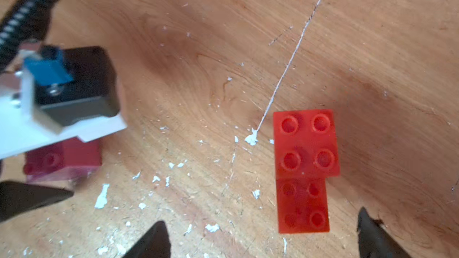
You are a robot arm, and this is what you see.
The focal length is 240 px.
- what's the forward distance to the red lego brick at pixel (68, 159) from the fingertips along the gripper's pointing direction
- 3.4 inches
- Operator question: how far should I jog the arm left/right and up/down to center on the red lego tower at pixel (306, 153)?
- right 0.8 inches, then up 0.4 inches
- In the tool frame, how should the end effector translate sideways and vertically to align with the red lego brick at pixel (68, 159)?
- left 6.1 inches, then down 1.6 inches
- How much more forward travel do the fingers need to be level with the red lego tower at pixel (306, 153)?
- 1.3 inches
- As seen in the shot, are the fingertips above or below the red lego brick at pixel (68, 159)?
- below
